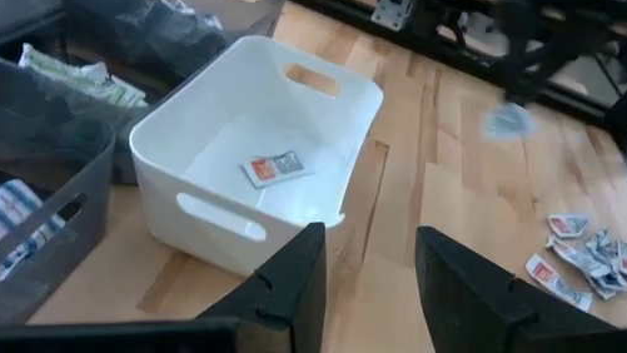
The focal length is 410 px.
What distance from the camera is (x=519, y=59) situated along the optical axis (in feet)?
0.889

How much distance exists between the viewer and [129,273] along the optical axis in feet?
0.892

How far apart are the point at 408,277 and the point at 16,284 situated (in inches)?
10.10

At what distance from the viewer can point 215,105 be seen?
0.354m

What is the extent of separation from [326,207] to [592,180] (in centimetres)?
39.7

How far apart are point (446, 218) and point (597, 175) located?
0.298 m

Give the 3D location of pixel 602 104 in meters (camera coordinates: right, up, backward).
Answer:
(0.501, 0.125, -0.664)

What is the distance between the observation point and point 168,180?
237 mm

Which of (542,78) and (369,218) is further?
(369,218)

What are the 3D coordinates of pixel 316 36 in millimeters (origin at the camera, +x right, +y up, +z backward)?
(4, 206, -595)

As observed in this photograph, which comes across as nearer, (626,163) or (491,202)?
(491,202)

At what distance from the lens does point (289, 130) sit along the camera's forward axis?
1.358 feet

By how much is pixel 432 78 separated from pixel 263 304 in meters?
0.596

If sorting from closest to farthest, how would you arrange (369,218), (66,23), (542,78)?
(542,78)
(369,218)
(66,23)

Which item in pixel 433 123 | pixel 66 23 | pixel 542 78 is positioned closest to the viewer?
pixel 542 78

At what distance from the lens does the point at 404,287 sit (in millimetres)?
320

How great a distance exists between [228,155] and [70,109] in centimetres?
13.0

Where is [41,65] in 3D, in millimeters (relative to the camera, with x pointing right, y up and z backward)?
(-216, 89, -334)

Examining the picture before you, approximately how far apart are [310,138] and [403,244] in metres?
0.142

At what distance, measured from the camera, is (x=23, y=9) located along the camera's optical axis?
371 millimetres

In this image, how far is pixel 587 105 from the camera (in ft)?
2.143

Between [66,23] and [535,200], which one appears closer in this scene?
[66,23]

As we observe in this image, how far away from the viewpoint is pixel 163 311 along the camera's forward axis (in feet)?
0.854
